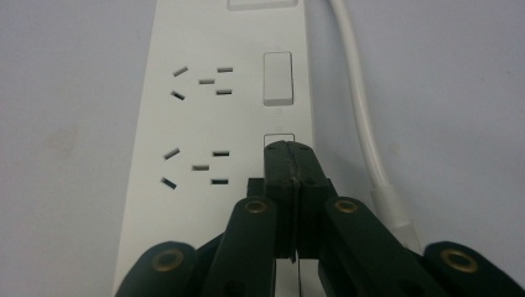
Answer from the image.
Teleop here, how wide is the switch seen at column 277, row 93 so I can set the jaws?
1.3 centimeters.
